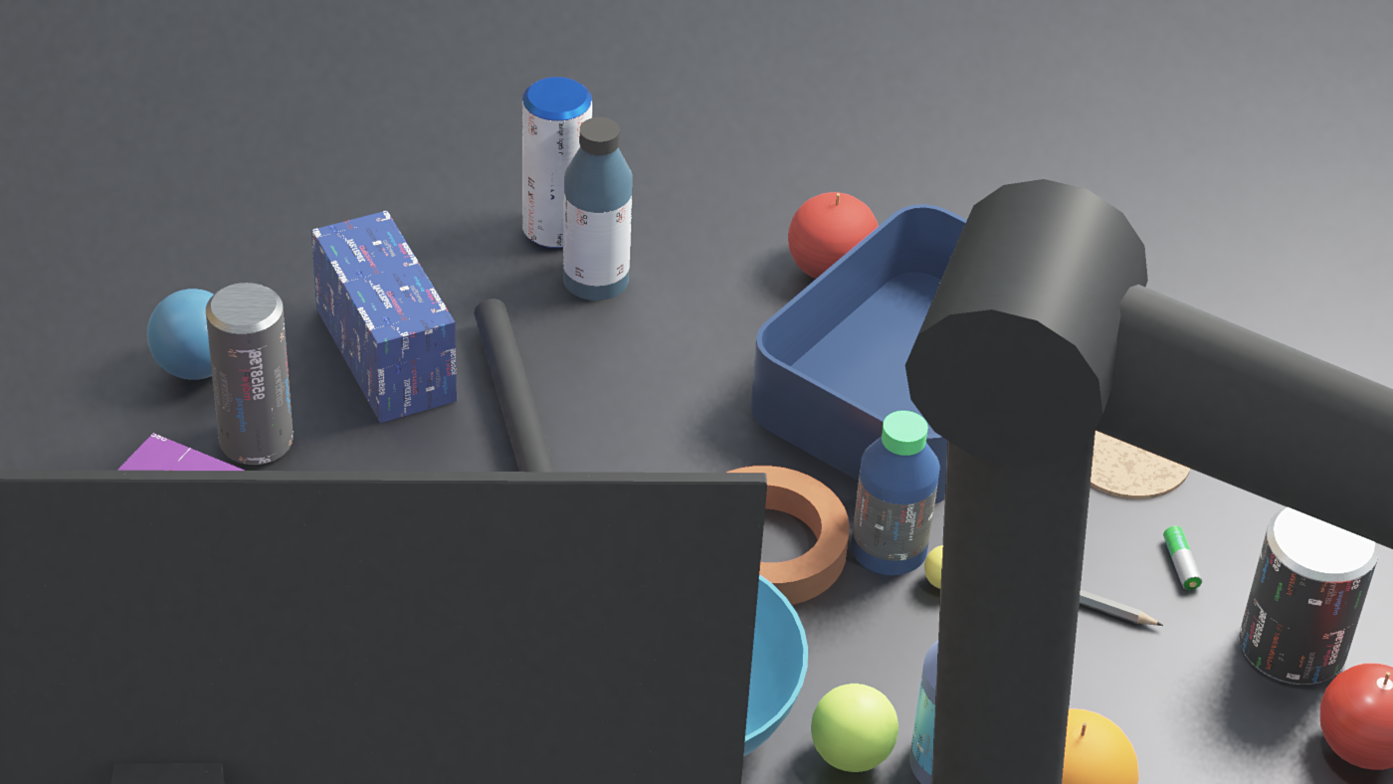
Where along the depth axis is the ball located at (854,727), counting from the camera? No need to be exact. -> The depth is 1.7 metres.
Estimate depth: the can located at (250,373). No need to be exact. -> About 1.9 metres.
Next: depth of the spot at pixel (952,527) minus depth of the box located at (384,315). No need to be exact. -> Something like -0.8 metres.
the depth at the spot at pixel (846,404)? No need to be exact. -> Approximately 1.9 metres.
